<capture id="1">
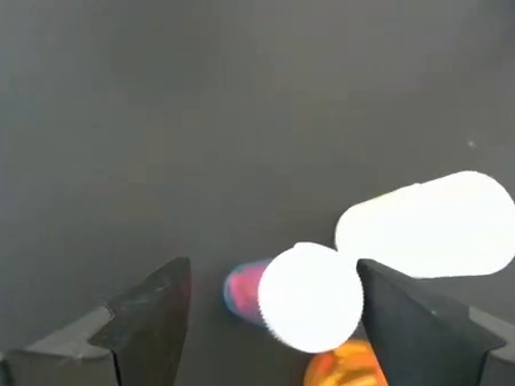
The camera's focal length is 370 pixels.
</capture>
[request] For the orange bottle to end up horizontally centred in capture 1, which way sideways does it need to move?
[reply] left
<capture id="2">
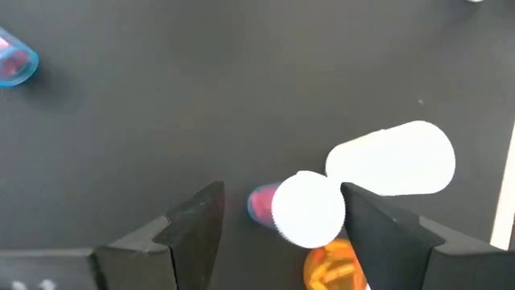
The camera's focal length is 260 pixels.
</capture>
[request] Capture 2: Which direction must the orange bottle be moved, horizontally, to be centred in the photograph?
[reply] left
